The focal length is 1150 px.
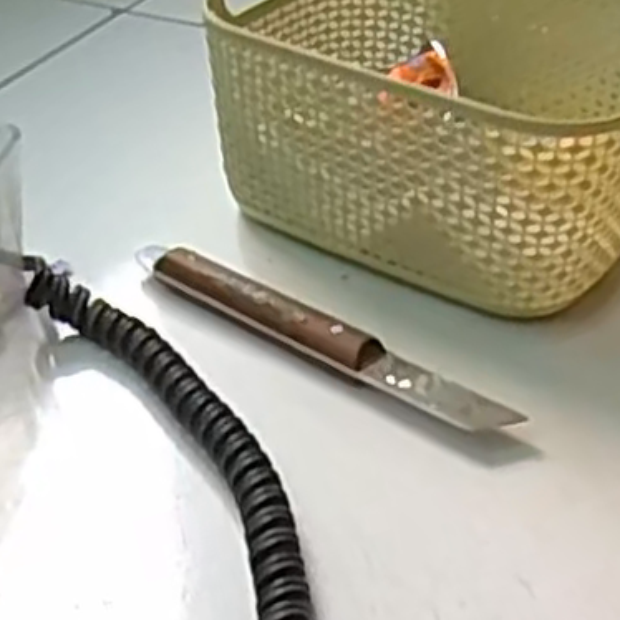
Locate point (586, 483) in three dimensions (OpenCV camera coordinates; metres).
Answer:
(0.082, 0.051, 0.342)

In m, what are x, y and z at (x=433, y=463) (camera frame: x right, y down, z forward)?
(0.037, 0.046, 0.344)

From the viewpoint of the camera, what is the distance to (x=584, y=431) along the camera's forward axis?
35.7cm

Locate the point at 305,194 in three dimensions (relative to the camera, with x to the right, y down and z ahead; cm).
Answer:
(-0.1, -4.2, 41.6)

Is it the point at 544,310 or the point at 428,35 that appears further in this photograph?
the point at 428,35

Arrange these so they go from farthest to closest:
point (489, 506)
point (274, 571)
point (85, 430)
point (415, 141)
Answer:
1. point (85, 430)
2. point (415, 141)
3. point (489, 506)
4. point (274, 571)

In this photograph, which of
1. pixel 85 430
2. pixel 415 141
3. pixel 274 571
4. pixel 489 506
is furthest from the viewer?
pixel 85 430

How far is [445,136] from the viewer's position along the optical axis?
362mm

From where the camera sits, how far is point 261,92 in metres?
0.403

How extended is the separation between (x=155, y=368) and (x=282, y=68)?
0.362ft

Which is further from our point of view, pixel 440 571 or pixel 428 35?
pixel 428 35

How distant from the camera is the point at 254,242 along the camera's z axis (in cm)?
43.9

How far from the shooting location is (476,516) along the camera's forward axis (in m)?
0.330

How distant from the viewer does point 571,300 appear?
39.1 cm

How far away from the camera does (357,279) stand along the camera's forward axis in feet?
1.384

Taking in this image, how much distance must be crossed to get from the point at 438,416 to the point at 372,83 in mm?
108

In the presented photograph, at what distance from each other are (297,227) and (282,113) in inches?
1.85

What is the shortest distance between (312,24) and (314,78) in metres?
0.105

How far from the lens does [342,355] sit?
1.207 ft

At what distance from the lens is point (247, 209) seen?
44.1 cm

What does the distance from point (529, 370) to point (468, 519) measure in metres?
0.066

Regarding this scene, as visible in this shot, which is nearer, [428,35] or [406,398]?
[406,398]
